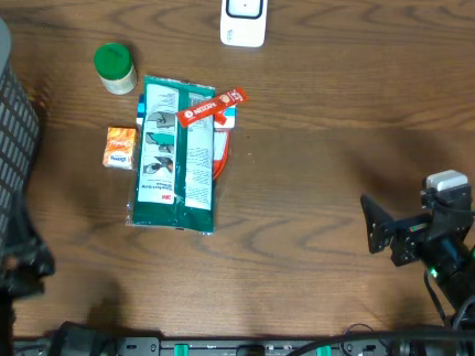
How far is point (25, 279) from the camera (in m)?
0.453
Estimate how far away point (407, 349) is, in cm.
70.2
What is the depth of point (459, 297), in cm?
58.4
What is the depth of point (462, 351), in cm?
53.0
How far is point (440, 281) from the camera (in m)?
0.610
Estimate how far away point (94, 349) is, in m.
0.683
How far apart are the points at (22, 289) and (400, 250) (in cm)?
44.5
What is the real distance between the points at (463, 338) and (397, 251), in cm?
13.7
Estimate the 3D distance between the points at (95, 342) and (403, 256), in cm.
43.0
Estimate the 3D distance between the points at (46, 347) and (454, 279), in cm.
54.3
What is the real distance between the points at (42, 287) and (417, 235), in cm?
43.9
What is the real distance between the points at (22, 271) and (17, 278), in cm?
0.7
